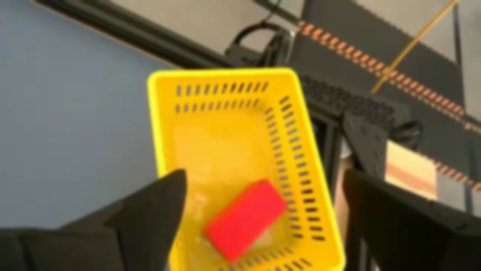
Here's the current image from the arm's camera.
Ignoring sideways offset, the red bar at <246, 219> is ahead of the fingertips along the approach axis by 5.2 cm.
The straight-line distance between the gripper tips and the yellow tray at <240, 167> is 11.0 cm.
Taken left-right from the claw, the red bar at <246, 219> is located 0.7 cm left.
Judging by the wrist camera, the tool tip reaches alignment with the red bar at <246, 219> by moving down.
